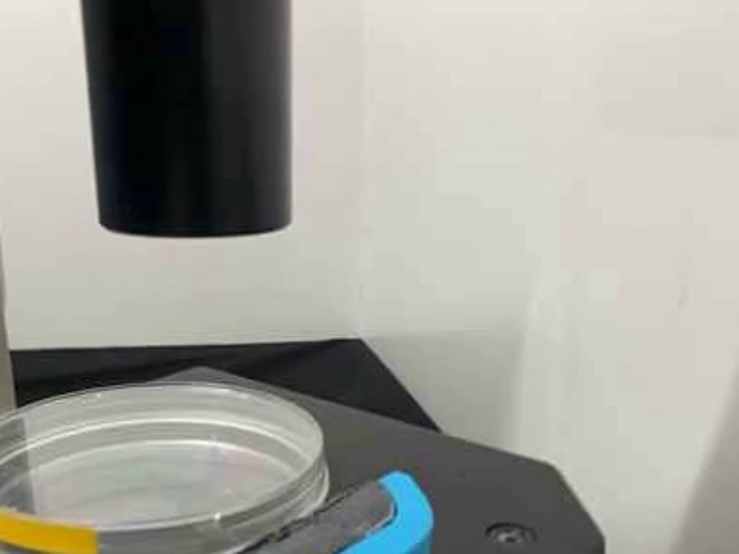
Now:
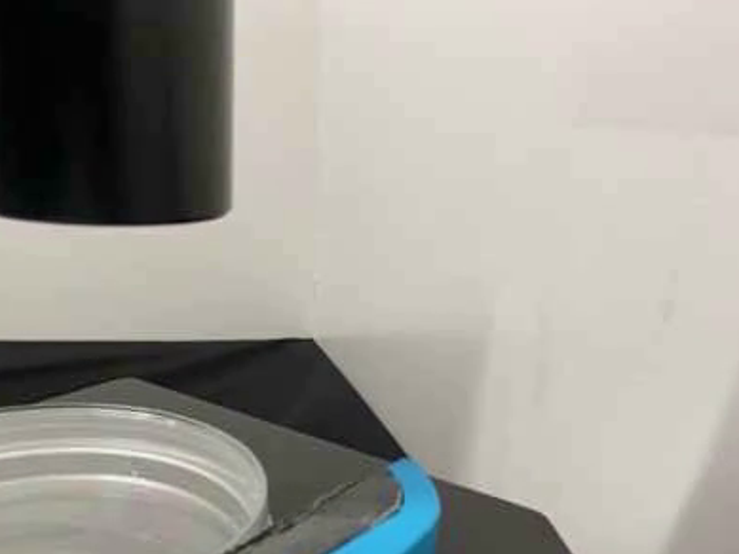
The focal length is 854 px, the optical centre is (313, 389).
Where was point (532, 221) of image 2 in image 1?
[558, 219]
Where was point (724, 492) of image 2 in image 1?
[737, 457]
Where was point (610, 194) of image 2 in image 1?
[627, 191]
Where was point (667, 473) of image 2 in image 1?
[687, 444]
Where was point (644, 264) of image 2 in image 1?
[659, 254]
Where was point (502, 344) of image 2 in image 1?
[535, 334]
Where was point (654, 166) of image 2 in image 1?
[664, 164]
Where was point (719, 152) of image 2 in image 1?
[719, 150]
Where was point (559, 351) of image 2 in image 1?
[587, 338]
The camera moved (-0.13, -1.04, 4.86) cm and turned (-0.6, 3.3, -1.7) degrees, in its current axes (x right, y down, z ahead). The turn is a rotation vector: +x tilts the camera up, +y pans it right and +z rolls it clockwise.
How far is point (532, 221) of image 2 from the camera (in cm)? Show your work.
Match in image 1: (558, 219)
Lens distortion: small
Without the rotation = (558, 219) rotated by (0.6, -3.3, 1.7) degrees = (511, 219)
Parallax in x = 511 - 532 = -21 px
Pixels from centre = 511 - 313 = 198 px
Depth = (focal length × move right - pixels from centre × move ahead) / parallax = (854 × (-0.13) - 198 × 4.86) / (-21) = (-111.02 - 962.28) / (-21) = -1073.3 / (-21) = 51.1 cm
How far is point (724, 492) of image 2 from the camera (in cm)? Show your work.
Match in image 1: (737, 457)
Lens distortion: small
Without the rotation = (737, 457) rotated by (0.6, -3.3, 1.7) degrees = (675, 458)
Parallax in x = 675 - 724 = -49 px
Pixels from centre = 675 - 313 = 362 px
Depth = (focal length × move right - pixels from centre × move ahead) / parallax = (854 × (-0.13) - 362 × 4.86) / (-49) = (-111.02 - 1759.32) / (-49) = -1870.34 / (-49) = 38.2 cm
